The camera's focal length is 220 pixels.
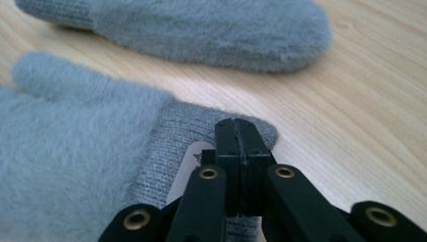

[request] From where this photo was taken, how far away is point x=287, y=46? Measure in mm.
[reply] 141 millimeters
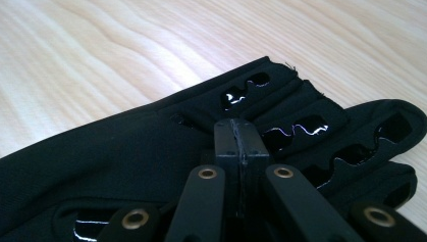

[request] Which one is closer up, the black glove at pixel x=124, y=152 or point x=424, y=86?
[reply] the black glove at pixel x=124, y=152
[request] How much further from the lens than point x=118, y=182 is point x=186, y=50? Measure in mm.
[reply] 53 millimeters
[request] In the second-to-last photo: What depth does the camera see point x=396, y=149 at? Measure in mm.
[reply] 135 millimeters
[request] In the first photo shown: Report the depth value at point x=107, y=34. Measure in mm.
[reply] 166 millimeters
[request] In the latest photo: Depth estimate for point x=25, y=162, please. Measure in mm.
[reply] 91 millimeters
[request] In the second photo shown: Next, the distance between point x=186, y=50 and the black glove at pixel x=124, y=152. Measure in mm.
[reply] 80 millimeters
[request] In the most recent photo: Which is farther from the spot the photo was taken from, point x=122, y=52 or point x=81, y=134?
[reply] point x=122, y=52
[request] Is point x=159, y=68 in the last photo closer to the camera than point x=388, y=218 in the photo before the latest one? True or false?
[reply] false
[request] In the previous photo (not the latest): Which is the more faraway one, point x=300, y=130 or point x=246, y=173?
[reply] point x=300, y=130
